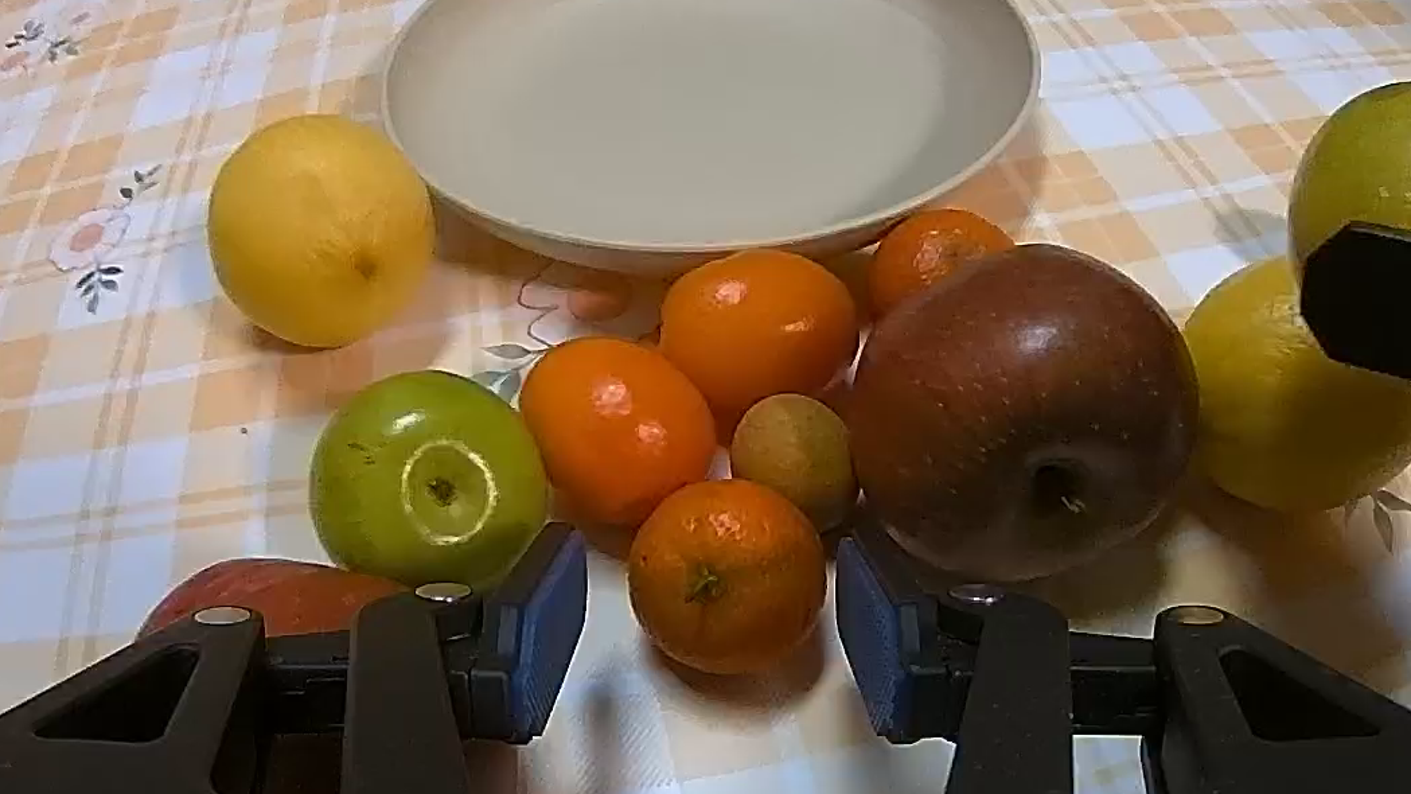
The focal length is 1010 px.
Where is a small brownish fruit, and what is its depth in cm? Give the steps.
Position in the image: (795, 458)
Opposite edges: (742, 416), (854, 491)
Size in pixels = √((854 − 742)² + (491 − 416)²) = 135 px
Physical size ≈ 2.6 cm
Depth = focal length × physical size / size in pixels = 1010 × 2.6 / 135 = 19.5 cm
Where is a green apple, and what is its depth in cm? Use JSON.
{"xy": [425, 478], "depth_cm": 16.9}
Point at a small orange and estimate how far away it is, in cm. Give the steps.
Position in the image: (728, 575)
Opposite edges: (656, 647), (796, 507)
Size in pixels = √((796 − 656)² + (647 − 507)²) = 198 px
Physical size ≈ 3.5 cm
Depth = focal length × physical size / size in pixels = 1010 × 3.5 / 198 = 17.9 cm
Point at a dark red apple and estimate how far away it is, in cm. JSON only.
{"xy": [1024, 411], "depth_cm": 16.1}
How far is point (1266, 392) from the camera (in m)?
0.17
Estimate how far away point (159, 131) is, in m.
0.32
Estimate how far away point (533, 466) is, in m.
0.18
